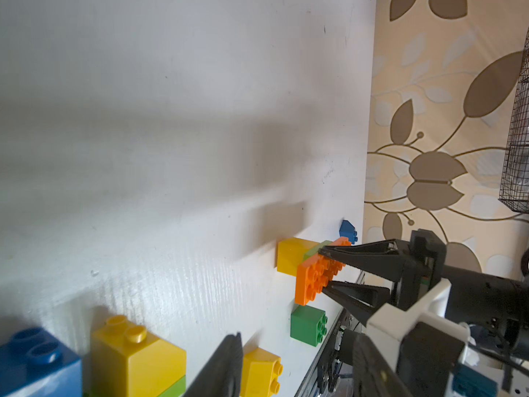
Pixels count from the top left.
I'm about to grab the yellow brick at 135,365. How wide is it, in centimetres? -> about 4.3 cm
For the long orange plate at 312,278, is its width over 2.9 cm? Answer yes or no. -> yes
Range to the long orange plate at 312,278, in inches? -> about 9.3 in
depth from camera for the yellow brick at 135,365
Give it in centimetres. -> about 10.8 cm
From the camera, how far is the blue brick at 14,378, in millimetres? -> about 79 mm
